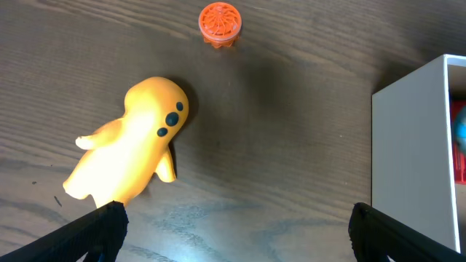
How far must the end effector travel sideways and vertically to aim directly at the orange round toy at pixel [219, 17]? Left 0.018 meters; up 0.071 meters.
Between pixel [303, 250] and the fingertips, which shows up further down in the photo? Pixel [303, 250].
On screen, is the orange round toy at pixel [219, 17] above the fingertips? Yes.
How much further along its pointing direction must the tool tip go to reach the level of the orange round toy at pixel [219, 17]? 0.243 meters.
